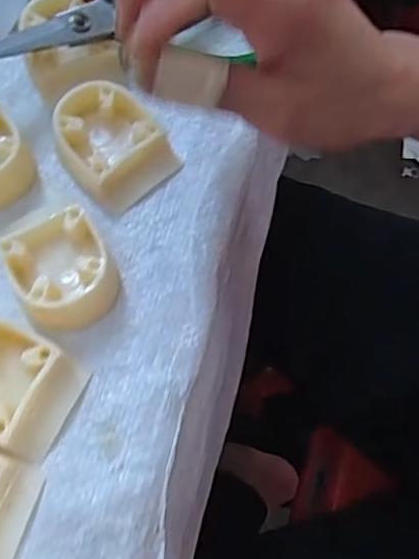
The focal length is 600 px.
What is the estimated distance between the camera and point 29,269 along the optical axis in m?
0.270

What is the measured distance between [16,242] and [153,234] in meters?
0.065

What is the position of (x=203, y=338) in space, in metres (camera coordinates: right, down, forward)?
(-0.003, 0.027, 0.276)

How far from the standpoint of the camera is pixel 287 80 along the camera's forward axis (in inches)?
8.29

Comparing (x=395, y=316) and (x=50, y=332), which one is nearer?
(x=50, y=332)

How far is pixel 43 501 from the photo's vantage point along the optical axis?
243mm

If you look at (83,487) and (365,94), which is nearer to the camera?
(365,94)

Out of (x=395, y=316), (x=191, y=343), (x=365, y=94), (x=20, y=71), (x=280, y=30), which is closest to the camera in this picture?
(x=280, y=30)

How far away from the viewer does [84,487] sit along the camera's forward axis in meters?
0.247

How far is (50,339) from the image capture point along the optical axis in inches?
10.07

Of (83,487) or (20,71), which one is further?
(20,71)

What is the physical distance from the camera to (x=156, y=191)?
297mm

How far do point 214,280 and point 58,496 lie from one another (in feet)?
0.384

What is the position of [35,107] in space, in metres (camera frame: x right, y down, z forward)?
(-0.094, -0.092, 0.313)

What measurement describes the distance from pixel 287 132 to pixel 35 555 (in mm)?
193

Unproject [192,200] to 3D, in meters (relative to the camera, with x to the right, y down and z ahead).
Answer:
(-0.009, -0.040, 0.295)

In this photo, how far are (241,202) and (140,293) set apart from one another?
0.073 m

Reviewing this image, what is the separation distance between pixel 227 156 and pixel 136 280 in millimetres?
80

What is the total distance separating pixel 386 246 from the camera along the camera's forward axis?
0.434 metres

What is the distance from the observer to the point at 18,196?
297mm

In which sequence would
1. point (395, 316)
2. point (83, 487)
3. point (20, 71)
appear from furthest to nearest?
point (395, 316), point (20, 71), point (83, 487)

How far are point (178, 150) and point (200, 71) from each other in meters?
0.095

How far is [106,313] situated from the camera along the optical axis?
274 mm
